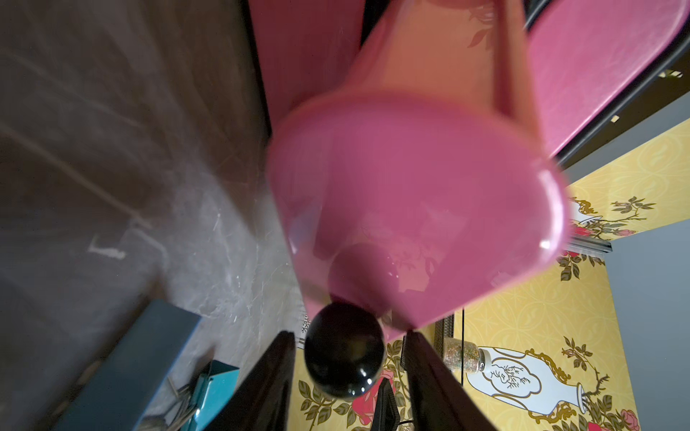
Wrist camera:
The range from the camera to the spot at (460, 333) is 678 mm.
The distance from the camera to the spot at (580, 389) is 656 mm.
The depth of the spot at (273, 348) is 81 mm.
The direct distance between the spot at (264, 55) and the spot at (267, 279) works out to 188 mm.
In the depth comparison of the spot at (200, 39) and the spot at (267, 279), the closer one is the spot at (200, 39).
